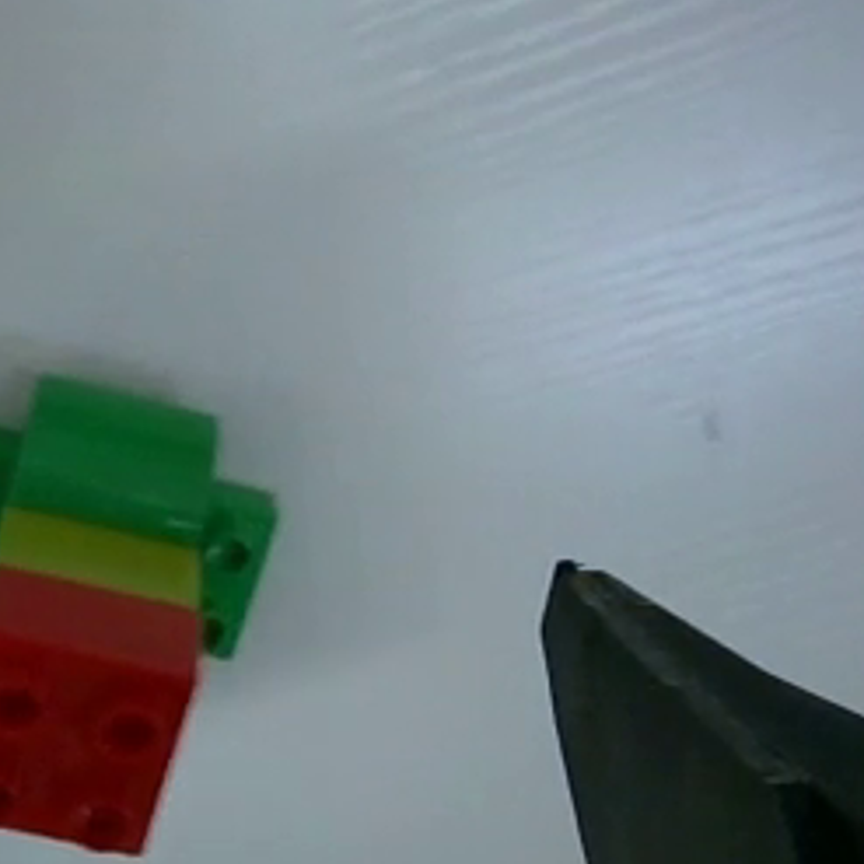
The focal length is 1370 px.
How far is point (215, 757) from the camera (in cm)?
27.2
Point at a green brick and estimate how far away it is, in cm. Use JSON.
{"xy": [117, 459], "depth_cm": 22.3}
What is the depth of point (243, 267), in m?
0.233
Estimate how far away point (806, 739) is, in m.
0.095
